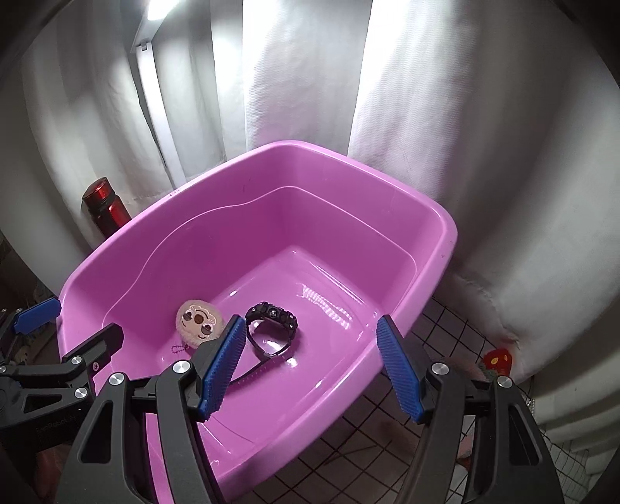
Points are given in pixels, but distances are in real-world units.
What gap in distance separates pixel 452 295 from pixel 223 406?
1.213 ft

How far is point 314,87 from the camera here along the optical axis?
0.774ft

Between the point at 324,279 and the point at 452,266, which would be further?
the point at 324,279

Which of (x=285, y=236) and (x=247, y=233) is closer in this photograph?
(x=247, y=233)

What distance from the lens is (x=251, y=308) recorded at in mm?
290

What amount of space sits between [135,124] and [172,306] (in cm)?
34.1

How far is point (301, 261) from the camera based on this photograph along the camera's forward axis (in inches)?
15.45

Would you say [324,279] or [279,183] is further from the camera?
[324,279]

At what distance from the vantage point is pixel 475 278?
0.936ft

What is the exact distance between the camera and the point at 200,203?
0.819 feet

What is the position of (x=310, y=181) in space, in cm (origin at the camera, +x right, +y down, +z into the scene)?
(-0.2, -10.9, 29.9)

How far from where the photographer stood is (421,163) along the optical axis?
0.20 m

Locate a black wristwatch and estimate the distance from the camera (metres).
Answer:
[272, 316], 0.281 metres

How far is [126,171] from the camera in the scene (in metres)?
0.37

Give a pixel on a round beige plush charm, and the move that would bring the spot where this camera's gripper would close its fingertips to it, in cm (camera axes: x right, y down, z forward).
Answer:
(199, 318), offset (-14.9, 3.4, 15.4)

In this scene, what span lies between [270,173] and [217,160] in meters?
0.28

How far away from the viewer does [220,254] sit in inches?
12.29

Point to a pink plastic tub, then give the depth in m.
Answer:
[434, 217], 0.198 m

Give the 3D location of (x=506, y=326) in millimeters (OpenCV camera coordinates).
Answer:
(267, 84, 240)

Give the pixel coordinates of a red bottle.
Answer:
(105, 209)

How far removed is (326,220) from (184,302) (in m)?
0.23
